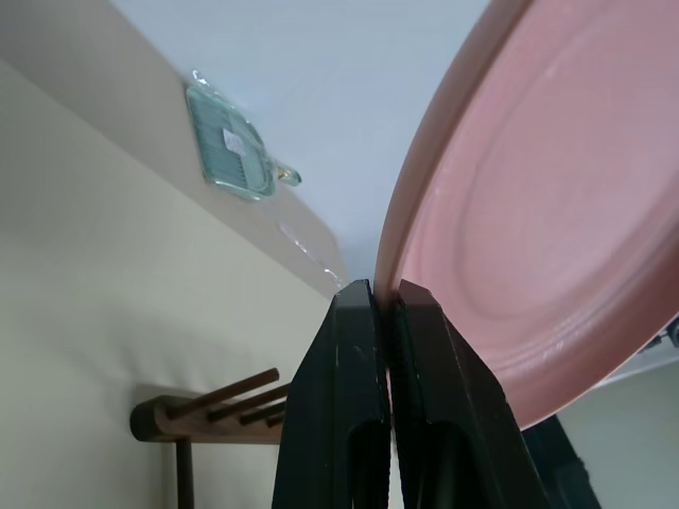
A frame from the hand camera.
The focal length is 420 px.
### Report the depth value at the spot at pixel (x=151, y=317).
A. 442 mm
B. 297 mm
B

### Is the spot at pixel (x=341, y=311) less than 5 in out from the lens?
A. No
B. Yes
B

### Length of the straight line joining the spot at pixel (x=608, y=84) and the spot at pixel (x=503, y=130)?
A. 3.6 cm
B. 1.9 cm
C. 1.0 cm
A

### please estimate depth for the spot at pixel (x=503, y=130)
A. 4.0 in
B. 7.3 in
A

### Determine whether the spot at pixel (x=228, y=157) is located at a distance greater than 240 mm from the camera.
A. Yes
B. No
A

